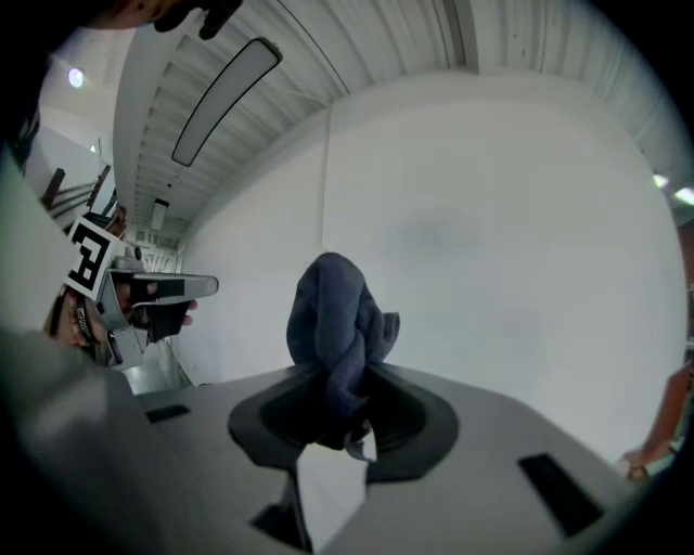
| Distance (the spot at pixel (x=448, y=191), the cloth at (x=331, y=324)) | 23 inches |
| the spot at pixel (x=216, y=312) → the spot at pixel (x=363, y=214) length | 51 inches |
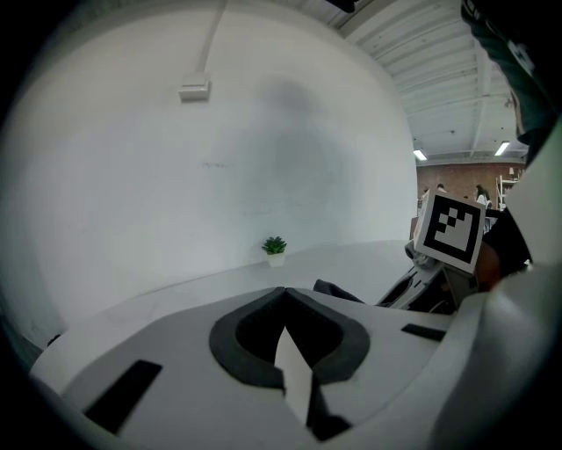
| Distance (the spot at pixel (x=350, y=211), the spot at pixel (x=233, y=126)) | 23 inches |
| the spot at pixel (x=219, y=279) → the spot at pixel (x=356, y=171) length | 28 inches |
